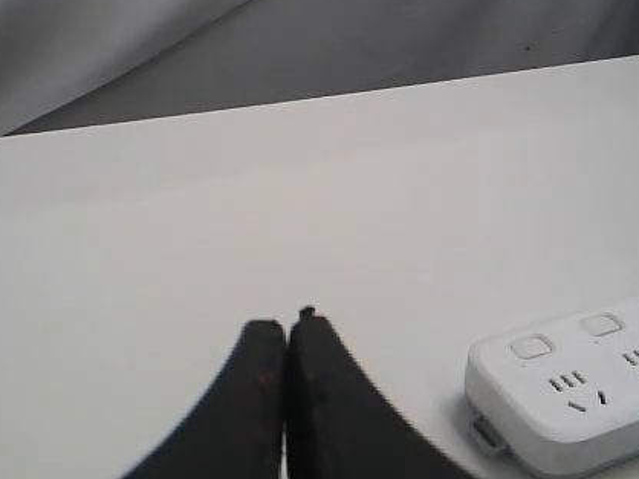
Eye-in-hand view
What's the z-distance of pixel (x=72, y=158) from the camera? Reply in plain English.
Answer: Close to 23.9 in.
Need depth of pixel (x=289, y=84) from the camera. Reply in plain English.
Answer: About 41.0 in.
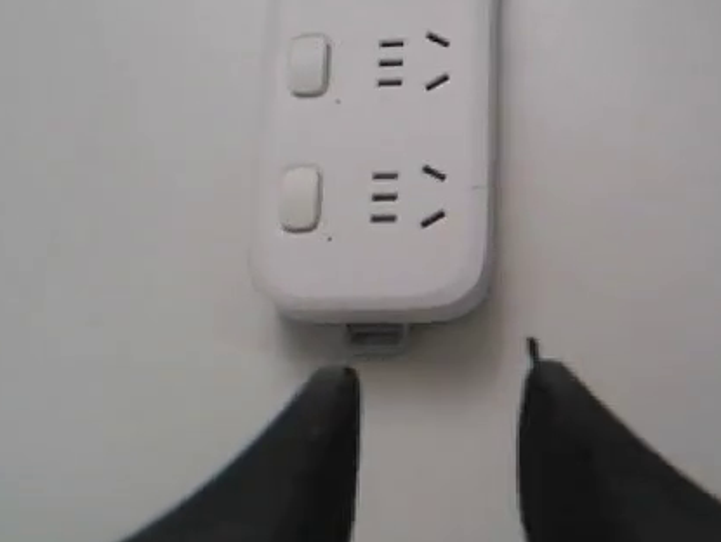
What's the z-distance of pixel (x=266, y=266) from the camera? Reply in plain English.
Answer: Close to 9.9 in.
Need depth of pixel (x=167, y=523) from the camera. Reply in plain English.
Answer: About 3.2 in.
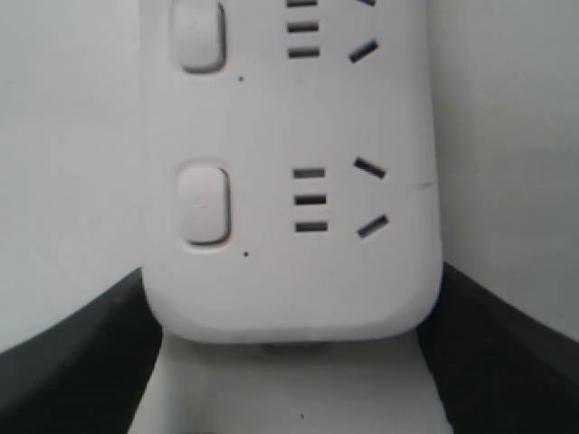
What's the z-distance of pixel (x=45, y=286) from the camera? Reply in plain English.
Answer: Close to 5.3 in.
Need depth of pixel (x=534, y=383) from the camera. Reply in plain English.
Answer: About 2.5 in.
